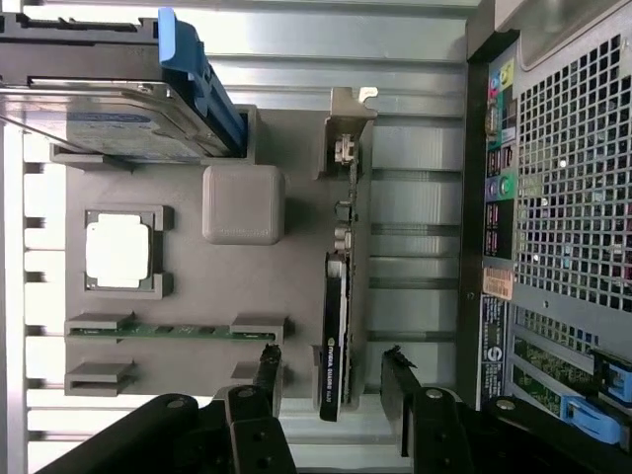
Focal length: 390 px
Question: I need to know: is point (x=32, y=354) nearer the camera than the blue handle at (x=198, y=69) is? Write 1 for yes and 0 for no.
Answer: 0

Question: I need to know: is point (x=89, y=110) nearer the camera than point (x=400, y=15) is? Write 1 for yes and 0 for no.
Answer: 1

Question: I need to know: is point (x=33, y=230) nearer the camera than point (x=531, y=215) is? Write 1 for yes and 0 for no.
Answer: 0

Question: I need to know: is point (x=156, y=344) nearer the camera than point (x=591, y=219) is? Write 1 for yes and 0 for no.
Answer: 0

